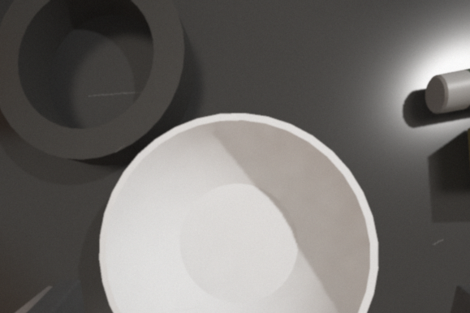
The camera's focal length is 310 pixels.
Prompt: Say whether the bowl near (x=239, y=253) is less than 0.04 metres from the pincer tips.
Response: no

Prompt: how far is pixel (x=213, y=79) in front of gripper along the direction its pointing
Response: 0.113 metres

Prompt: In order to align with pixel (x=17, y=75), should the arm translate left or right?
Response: left

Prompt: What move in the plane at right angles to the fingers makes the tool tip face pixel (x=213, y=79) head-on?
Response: 0.019 metres left / 0.069 metres up

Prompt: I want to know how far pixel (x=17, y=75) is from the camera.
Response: 0.165 metres

